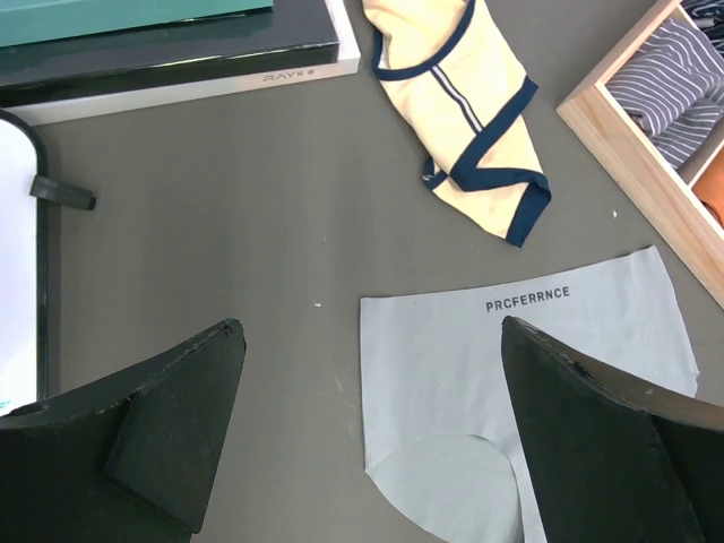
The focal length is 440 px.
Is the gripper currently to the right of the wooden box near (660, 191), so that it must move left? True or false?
false
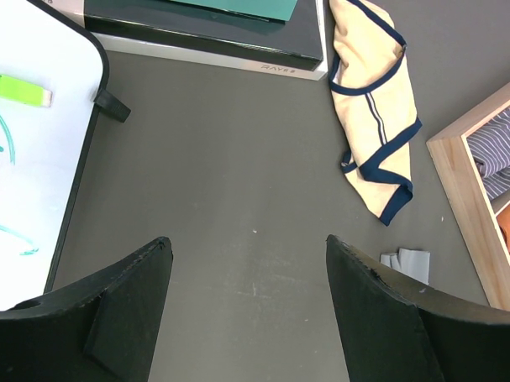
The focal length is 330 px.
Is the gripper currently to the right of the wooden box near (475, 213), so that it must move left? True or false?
false
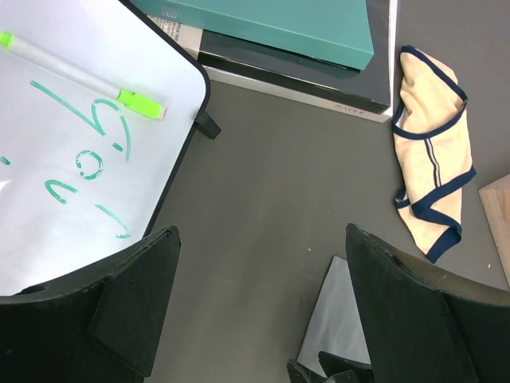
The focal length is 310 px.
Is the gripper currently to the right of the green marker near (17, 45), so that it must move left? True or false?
true
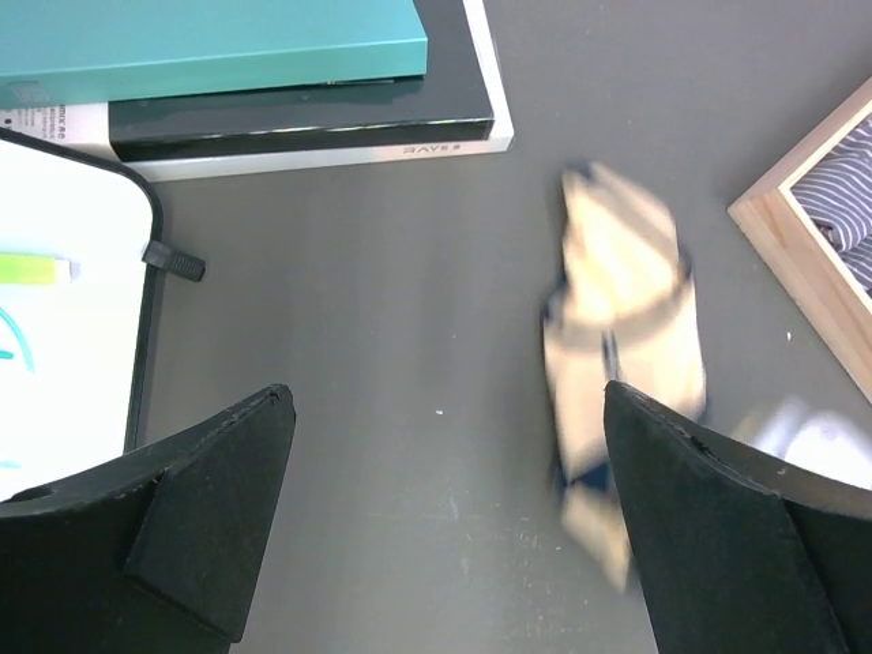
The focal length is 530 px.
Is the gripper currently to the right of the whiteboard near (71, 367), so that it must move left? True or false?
true
